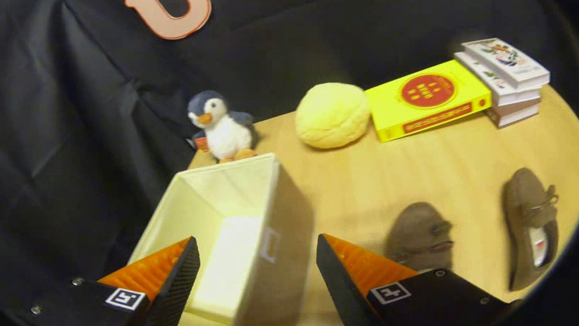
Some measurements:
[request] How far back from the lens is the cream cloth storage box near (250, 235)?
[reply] ~15.9 inches
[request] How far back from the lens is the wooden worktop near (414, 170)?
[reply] ~15.1 inches
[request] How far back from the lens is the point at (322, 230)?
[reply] ~14.5 inches
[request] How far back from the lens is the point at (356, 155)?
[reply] ~18.5 inches
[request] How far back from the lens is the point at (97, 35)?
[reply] ~22.3 inches
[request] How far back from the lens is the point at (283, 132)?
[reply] ~24.6 inches
